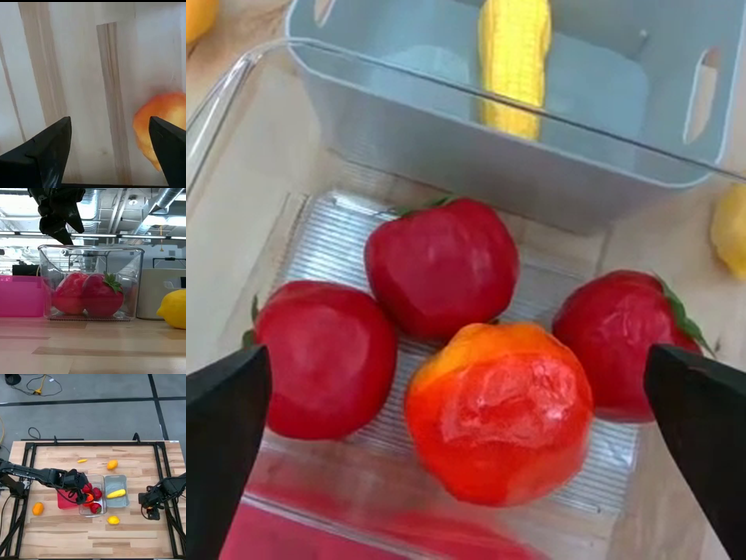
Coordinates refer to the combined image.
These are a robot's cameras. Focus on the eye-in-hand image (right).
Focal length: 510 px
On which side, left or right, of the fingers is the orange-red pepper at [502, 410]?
right
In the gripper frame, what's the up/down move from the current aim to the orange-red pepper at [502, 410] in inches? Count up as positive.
-2.0
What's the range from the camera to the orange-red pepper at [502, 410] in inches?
7.2
